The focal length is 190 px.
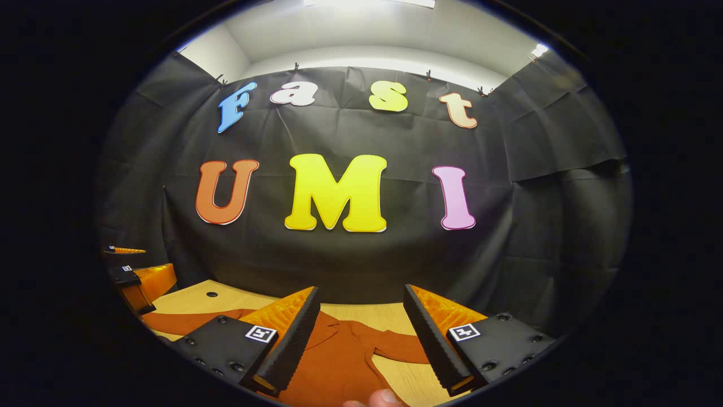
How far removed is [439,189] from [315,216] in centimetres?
50.2

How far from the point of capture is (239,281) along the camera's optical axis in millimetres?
603

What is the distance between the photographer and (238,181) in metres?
0.590

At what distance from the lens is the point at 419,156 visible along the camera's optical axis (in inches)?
28.23

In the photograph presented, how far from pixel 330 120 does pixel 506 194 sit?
928 millimetres

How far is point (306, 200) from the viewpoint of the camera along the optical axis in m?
0.623

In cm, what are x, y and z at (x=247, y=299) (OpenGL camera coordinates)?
(-48.0, -43.1, -55.2)

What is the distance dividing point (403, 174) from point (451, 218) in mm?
281

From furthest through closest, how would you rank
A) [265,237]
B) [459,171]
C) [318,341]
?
[459,171] → [265,237] → [318,341]

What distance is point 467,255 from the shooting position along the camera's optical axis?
678 millimetres

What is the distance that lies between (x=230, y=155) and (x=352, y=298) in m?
0.856

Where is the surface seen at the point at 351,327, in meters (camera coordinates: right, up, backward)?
(-0.036, -0.422, -0.450)

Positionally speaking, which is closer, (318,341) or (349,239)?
(318,341)

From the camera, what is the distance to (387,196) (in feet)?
2.159

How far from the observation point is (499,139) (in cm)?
74.6

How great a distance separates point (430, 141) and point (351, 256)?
0.660 m

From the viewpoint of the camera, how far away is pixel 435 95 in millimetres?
796

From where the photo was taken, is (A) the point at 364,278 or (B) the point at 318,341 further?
(A) the point at 364,278

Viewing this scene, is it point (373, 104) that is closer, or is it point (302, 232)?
point (302, 232)

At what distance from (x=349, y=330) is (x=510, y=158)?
3.775ft

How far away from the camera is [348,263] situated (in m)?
0.625

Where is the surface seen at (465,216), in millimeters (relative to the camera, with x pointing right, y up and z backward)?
(432, -41, -672)

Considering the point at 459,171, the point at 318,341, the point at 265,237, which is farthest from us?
the point at 459,171
